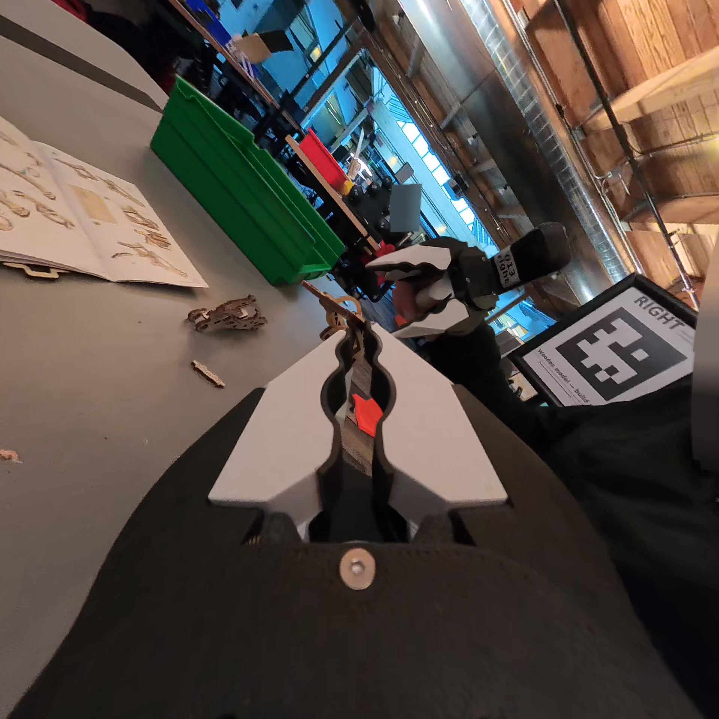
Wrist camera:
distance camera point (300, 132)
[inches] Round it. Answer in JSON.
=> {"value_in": 186}
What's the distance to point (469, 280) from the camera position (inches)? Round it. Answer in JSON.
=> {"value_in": 13}
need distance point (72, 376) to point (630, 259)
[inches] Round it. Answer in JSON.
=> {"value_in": 200}
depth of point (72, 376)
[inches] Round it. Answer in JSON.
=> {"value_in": 7}
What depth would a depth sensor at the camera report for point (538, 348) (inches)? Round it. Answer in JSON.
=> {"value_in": 29}
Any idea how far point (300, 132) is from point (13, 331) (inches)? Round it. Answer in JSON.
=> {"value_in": 229}
